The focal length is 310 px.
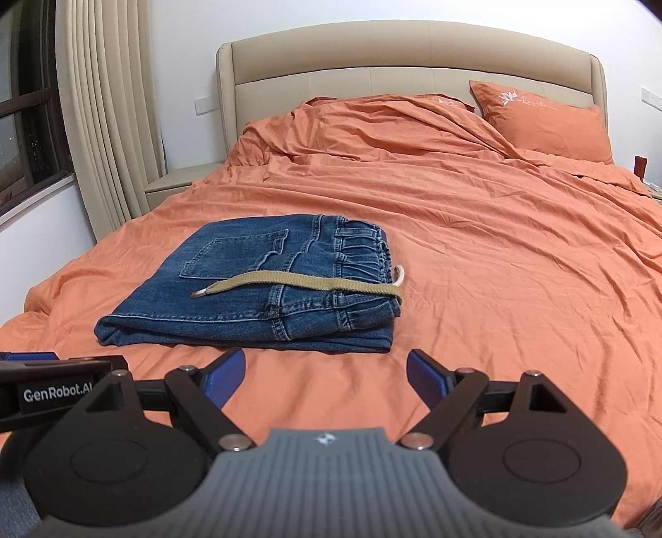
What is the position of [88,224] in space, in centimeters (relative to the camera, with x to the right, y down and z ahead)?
(-115.0, -26.3, 114.5)

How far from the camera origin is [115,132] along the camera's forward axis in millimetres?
1066

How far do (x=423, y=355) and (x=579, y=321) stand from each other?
0.981 feet

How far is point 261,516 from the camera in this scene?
37mm

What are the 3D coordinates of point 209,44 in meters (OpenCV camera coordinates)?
(-0.629, -1.250, 1.208)

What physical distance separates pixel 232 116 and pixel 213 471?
157.8 cm

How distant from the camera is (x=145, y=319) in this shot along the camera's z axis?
1.014 ft

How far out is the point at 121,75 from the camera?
1.012m

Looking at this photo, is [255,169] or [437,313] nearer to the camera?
[437,313]

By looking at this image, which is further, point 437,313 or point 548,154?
point 548,154

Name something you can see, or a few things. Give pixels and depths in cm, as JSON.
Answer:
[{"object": "orange pillow", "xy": [542, 120], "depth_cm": 89.2}, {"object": "beige headboard", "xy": [414, 70], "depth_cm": 110.2}, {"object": "orange bedsheet", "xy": [497, 257], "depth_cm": 40.8}]

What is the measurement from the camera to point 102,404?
2.62 inches

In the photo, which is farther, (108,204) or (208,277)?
(108,204)

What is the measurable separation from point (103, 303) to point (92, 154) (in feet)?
3.610

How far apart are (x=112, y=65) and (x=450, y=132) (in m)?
1.543

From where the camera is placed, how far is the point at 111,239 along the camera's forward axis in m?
0.544

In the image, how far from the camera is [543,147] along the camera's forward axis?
90.1cm

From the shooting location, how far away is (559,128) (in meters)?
0.874
